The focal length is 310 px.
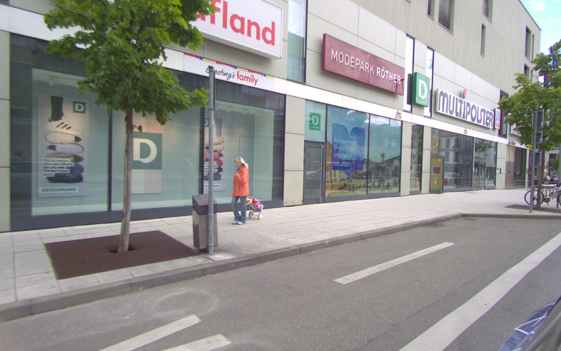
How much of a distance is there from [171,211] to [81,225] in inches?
78.6

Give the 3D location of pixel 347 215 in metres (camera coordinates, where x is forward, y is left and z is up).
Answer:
(9.43, -2.02, -1.15)

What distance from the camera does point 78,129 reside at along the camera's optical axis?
6.76m

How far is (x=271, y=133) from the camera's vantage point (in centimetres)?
1063

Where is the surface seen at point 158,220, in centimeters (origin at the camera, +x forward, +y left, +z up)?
(747, 293, -104)

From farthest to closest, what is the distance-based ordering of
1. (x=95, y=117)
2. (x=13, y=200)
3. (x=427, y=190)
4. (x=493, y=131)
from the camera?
(x=493, y=131) > (x=427, y=190) > (x=95, y=117) > (x=13, y=200)

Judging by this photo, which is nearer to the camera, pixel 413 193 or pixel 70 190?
pixel 70 190

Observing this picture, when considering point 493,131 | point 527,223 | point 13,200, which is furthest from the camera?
point 493,131

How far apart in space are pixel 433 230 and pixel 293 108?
18.3ft

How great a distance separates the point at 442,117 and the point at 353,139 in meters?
8.71

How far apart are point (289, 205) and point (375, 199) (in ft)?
14.9

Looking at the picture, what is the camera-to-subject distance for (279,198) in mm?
10561

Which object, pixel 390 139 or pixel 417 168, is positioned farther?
pixel 417 168

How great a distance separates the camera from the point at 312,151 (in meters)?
11.4

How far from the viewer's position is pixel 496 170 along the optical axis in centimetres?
2595

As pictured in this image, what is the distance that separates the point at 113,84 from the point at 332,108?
8.65m

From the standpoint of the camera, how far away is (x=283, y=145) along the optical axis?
1055 centimetres

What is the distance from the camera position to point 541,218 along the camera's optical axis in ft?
35.3

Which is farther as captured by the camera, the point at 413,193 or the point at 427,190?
the point at 427,190

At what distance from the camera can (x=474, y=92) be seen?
21728mm

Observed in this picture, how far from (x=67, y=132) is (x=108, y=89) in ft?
11.6

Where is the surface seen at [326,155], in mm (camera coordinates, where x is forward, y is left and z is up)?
(11996, -1753, 749)

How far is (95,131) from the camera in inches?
309
